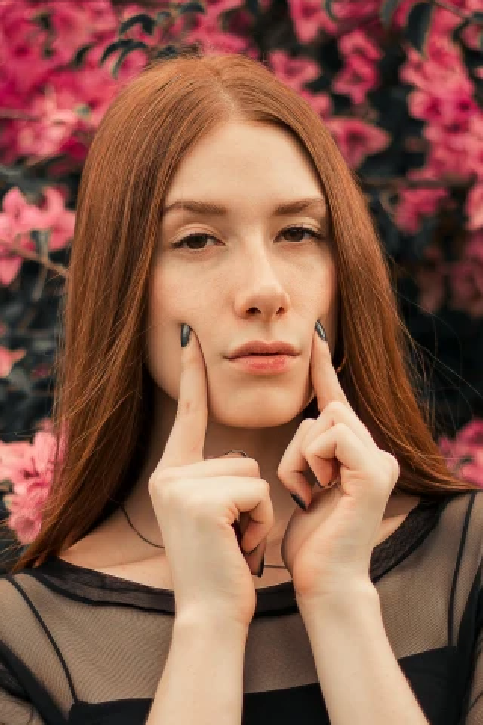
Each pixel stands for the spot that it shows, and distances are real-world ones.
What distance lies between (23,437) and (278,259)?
0.78m

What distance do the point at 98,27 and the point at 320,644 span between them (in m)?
1.41

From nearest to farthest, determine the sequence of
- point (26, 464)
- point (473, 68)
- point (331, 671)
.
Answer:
point (331, 671) → point (26, 464) → point (473, 68)

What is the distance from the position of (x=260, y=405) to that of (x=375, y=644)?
0.93 feet

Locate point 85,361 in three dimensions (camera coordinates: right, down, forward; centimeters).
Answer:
(-18, 0, 177)

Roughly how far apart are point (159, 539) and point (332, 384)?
30 centimetres

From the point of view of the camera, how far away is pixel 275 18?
2795 mm

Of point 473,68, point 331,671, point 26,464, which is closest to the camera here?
point 331,671

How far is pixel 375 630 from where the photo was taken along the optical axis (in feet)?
4.83

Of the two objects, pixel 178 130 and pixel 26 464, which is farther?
pixel 26 464

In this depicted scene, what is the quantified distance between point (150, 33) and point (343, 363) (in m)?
0.79

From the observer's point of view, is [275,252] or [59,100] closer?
[275,252]

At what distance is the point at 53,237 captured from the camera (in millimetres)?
2372

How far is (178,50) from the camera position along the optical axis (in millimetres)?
2239

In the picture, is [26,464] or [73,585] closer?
[73,585]

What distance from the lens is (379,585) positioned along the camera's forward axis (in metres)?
1.63

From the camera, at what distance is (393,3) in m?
2.26

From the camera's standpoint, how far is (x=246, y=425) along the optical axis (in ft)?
5.31

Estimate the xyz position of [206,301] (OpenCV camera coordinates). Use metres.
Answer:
(-0.04, -0.06, 1.63)

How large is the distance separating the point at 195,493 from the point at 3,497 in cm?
64

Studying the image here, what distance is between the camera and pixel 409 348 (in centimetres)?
225

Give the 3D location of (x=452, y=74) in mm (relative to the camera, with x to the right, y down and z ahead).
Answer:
(319, -436, 2393)

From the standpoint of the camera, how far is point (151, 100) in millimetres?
1736
